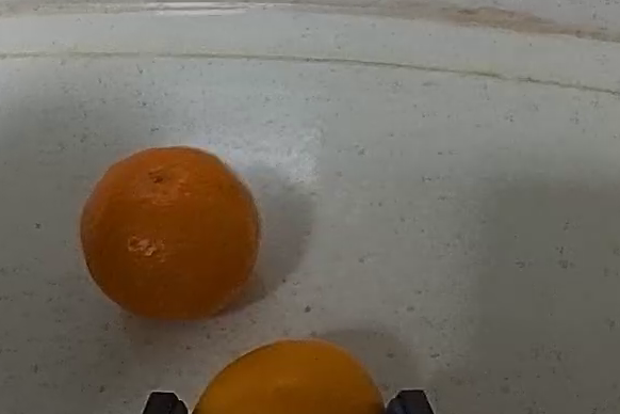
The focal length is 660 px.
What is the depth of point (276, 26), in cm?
21.8
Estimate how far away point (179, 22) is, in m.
0.223
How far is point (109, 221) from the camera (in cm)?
13.7
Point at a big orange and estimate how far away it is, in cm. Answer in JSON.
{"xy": [166, 223], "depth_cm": 13.3}
